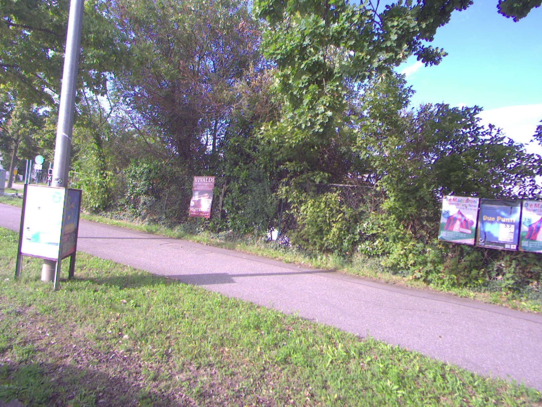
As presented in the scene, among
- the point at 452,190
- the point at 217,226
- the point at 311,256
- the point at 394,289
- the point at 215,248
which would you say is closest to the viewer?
the point at 394,289

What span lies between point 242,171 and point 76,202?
17.2 feet

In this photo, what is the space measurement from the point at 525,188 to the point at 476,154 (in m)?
1.03

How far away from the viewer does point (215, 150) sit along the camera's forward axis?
10.6m

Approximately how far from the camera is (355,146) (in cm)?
704

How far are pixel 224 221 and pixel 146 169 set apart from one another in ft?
12.3

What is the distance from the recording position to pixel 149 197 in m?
11.2

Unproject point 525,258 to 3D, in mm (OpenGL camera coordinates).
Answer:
(4461, -926, -5939)

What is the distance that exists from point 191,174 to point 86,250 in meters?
4.60

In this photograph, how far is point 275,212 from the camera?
335 inches

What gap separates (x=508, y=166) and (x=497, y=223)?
1.21m

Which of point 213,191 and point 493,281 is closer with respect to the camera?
point 493,281

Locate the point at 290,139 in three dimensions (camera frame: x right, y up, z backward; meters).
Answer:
(0.48, 1.53, -8.42)

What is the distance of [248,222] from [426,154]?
462 centimetres

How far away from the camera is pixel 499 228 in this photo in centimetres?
615

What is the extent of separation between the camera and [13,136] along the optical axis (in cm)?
2612

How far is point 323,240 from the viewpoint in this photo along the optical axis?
766cm

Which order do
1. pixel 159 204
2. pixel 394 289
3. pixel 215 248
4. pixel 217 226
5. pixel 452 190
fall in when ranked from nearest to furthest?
pixel 394 289 < pixel 452 190 < pixel 215 248 < pixel 217 226 < pixel 159 204

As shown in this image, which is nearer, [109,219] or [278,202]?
[278,202]

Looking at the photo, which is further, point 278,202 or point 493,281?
point 278,202

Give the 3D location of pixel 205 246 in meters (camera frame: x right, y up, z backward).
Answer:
(-1.73, -1.08, -8.75)

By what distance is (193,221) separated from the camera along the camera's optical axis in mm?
9945

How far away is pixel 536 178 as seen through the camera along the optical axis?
20.2 feet
